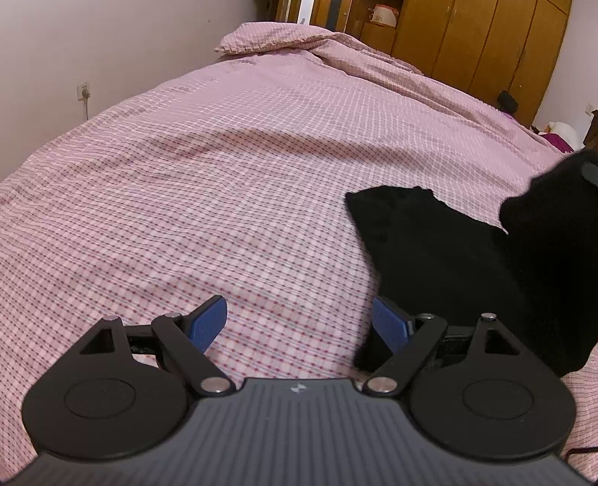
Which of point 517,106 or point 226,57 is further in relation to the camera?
point 517,106

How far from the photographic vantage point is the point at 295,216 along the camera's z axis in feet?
0.886

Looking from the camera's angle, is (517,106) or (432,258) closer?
(432,258)

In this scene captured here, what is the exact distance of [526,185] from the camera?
481mm

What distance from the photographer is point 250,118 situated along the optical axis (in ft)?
1.257

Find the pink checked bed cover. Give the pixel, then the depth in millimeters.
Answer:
(225,168), 311 millimeters

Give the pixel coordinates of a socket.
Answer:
(84, 92)

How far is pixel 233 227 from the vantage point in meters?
0.244

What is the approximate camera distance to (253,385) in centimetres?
6.1

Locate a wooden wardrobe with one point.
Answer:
(489, 47)

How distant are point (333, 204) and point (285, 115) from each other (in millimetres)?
213

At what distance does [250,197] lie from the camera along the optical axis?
284 mm

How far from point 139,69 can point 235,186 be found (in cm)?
168.9

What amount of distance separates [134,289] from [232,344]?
0.279 ft

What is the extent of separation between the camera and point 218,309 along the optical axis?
0.133m

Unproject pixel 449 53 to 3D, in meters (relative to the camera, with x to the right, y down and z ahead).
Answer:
(1.396, -1.745, 1.911)

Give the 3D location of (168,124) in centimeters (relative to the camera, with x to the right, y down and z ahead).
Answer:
(-18.2, -16.4, 34.0)

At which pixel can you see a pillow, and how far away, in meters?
(270, 39), 0.761 meters

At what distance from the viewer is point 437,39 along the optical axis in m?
1.860

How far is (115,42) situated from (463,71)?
278.6 cm

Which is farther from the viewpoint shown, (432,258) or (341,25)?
(341,25)

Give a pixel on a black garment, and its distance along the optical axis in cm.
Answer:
(444, 262), 25.7 cm
